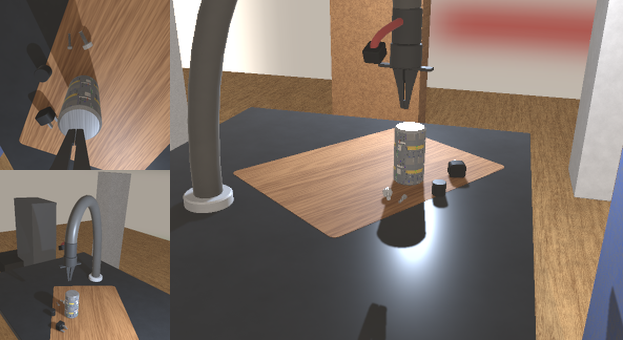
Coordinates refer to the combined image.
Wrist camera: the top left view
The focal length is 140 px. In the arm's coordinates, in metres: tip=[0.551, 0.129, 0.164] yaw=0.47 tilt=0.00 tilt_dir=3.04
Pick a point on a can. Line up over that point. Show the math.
Can: pixel (81, 107)
Where the gripper would land: (84, 73)
Offset right in the image ≈ 0.003 m
Offset up in the image ≈ -0.006 m
Image right, in the arm's axes = (cos(yaw), sin(yaw)) = (cos(0.47), sin(0.47)) = (0.892, 0.453)
Image up, in the arm's axes = (-sin(yaw), cos(yaw)) = (-0.453, 0.892)
Move = offset right × image right + offset up × image up = 0.003 × (0.892, 0.453) + (-0.006) × (-0.453, 0.892) = (0.005, -0.004) m
Goal = tip + move = (0.551, 0.129) + (0.005, -0.004) = (0.556, 0.125) m
Length of the move = √(0.005² + (-0.004)²) = 0.006 m
Already lined up (within 0.02 m)? 0.006 < 0.02, so yes
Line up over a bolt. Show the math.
Bolt: pixel (85, 41)
Where the gripper would land: (84, 73)
Offset right in the image ≈ 0.006 m
Offset up in the image ≈ 0.067 m
Image right, in the arm's axes = (cos(yaw), sin(yaw)) = (cos(0.47), sin(0.47)) = (0.892, 0.453)
Image up, in the arm's axes = (-sin(yaw), cos(yaw)) = (-0.453, 0.892)
Move = offset right × image right + offset up × image up = 0.006 × (0.892, 0.453) + 0.067 × (-0.453, 0.892) = (-0.025, 0.062) m
Goal = tip + move = (0.551, 0.129) + (-0.025, 0.062) = (0.526, 0.191) m
Length of the move = √((-0.025)² + 0.062²) = 0.067 m
Already lined up (within 0.02 m)? 0.067 ≥ 0.02, so no
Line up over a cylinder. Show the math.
Cylinder: pixel (43, 73)
Where the gripper would land: (84, 73)
Offset right in the image ≈ -0.078 m
Offset up in the image ≈ 0.010 m
Image right, in the arm's axes = (cos(yaw), sin(yaw)) = (cos(0.47), sin(0.47)) = (0.892, 0.453)
Image up, in the arm's axes = (-sin(yaw), cos(yaw)) = (-0.453, 0.892)
Move = offset right × image right + offset up × image up = -0.078 × (0.892, 0.453) + 0.010 × (-0.453, 0.892) = (-0.074, -0.026) m
Goal = tip + move = (0.551, 0.129) + (-0.074, -0.026) = (0.477, 0.103) m
Length of the move = √((-0.074)² + (-0.026)²) = 0.078 m
Already lined up (within 0.02 m)? 0.078 ≥ 0.02, so no
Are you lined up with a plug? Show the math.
Plug: pixel (46, 117)
Where the gripper would land: (84, 73)
Offset right in the image ≈ -0.084 m
Offset up in the image ≈ -0.090 m
Image right, in the arm's axes = (cos(yaw), sin(yaw)) = (cos(0.47), sin(0.47)) = (0.892, 0.453)
Image up, in the arm's axes = (-sin(yaw), cos(yaw)) = (-0.453, 0.892)
Move = offset right × image right + offset up × image up = -0.084 × (0.892, 0.453) + (-0.090) × (-0.453, 0.892) = (-0.034, -0.118) m
Goal = tip + move = (0.551, 0.129) + (-0.034, -0.118) = (0.517, 0.011) m
Length of the move = √((-0.034)² + (-0.118)²) = 0.123 m
Lined up (within 0.02 m)? 0.123 ≥ 0.02, so no
